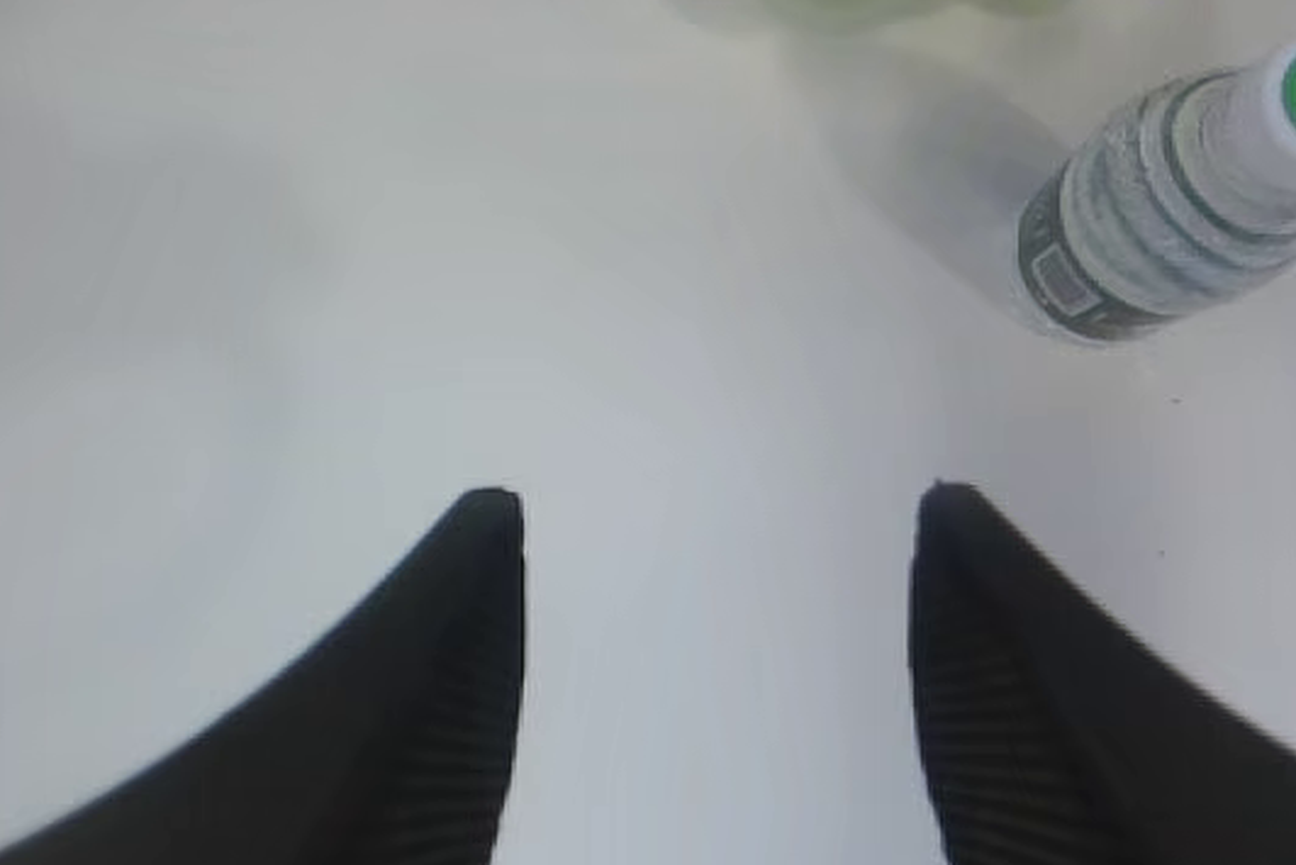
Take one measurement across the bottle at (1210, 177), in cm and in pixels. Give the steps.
Real size ≈ 5.8 cm
Edge pixels: (1172, 81), (1255, 289)
Size in the image = √((1255 − 1172)² + (289 − 81)²) = 224 px
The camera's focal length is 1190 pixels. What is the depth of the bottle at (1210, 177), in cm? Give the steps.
Depth = focal length × real size / size in the image = 1190 × 5.8 / 224 = 30.8 cm
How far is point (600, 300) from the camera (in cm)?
42.4
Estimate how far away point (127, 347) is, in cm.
42.4
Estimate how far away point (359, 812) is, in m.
0.07
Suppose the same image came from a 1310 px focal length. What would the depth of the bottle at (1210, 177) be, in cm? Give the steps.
Depth = focal length × real size / size in the image = 1310 × 5.8 / 224 = 33.9 cm
